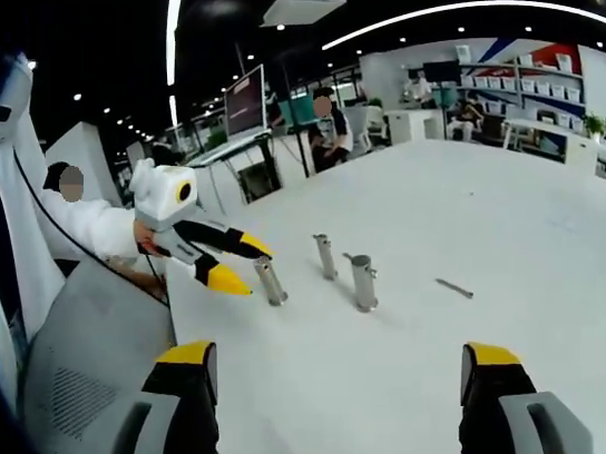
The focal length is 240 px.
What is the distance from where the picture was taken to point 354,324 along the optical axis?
22.9cm

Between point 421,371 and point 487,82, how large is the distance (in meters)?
5.639

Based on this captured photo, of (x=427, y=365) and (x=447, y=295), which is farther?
(x=447, y=295)

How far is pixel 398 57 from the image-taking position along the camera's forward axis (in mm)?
4090

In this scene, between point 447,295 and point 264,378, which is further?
point 447,295

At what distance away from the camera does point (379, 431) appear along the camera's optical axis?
0.404 feet

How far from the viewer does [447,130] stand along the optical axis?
11.061 feet

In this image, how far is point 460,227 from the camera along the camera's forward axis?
322 millimetres

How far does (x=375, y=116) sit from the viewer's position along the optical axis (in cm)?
322.6

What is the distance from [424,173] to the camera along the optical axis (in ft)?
1.878

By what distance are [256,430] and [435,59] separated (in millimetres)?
5900

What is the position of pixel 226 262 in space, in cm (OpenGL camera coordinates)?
(-14.1, -6.2, -41.4)

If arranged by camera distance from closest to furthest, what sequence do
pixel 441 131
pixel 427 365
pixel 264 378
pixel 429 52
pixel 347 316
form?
pixel 427 365, pixel 264 378, pixel 347 316, pixel 441 131, pixel 429 52

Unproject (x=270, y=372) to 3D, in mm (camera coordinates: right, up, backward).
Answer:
(-36, -143, -201)

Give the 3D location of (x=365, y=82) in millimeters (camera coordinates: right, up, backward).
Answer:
(1460, 3638, -4954)

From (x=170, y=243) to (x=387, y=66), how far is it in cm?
601.5

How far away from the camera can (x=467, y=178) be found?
0.484 metres

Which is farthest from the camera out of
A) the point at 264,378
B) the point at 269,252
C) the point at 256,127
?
the point at 256,127

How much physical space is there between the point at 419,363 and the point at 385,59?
6113 mm

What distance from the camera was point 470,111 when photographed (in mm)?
3175

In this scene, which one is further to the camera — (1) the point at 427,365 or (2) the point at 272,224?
(2) the point at 272,224

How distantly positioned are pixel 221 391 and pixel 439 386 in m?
0.208

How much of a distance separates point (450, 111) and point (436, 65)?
1.094 m
